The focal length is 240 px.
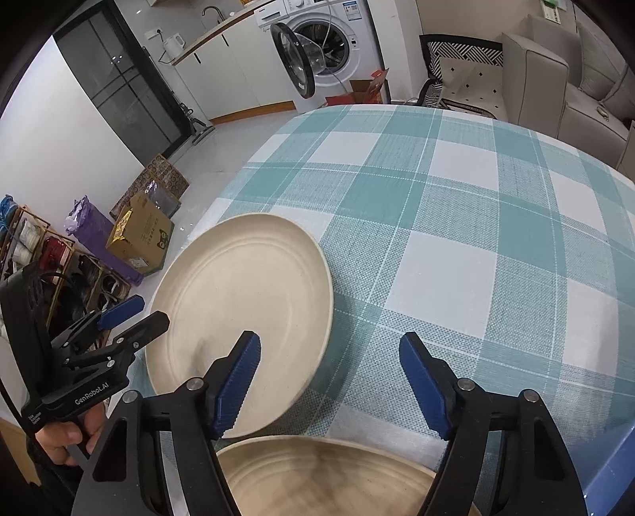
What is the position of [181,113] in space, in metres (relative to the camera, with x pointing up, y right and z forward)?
(1.486, -1.359, 1.567)

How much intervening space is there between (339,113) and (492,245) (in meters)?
0.315

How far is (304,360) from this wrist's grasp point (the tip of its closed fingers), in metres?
0.036

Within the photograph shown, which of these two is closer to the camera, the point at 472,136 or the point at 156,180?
the point at 472,136

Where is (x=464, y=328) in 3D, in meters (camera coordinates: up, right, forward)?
(-0.037, 0.093, 0.146)

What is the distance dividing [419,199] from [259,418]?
0.223 metres

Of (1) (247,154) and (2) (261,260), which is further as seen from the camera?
(1) (247,154)

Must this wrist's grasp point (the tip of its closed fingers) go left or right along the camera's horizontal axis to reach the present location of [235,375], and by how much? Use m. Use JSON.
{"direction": "left", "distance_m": 0.035}

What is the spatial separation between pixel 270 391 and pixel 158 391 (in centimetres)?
11.0

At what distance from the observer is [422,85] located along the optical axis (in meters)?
1.032

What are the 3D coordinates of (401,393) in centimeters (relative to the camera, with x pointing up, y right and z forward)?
(-7.7, 4.7, 13.9)

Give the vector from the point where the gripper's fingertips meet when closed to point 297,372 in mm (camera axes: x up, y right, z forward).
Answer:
(-28, -21, 22)

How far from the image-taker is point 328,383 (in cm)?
15.6

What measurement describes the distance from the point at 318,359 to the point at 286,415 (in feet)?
0.191

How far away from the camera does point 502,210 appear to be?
6.98 inches

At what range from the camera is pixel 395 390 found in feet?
0.464

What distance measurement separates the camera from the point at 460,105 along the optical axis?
3.288ft

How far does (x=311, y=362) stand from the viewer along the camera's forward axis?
142mm

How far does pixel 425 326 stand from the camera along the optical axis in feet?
0.510

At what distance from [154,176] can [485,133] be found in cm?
160.2

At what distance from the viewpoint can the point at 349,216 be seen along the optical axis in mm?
220

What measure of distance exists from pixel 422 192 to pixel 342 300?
0.129 meters

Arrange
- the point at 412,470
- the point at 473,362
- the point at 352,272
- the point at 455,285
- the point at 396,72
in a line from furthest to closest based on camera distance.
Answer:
the point at 396,72, the point at 352,272, the point at 455,285, the point at 473,362, the point at 412,470

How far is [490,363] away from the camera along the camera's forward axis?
0.422ft

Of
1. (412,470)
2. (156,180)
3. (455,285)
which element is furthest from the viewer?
(156,180)

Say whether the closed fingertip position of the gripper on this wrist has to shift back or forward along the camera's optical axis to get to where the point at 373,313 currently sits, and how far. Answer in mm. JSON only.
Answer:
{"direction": "forward", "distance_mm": 42}

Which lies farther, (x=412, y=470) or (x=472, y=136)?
(x=472, y=136)
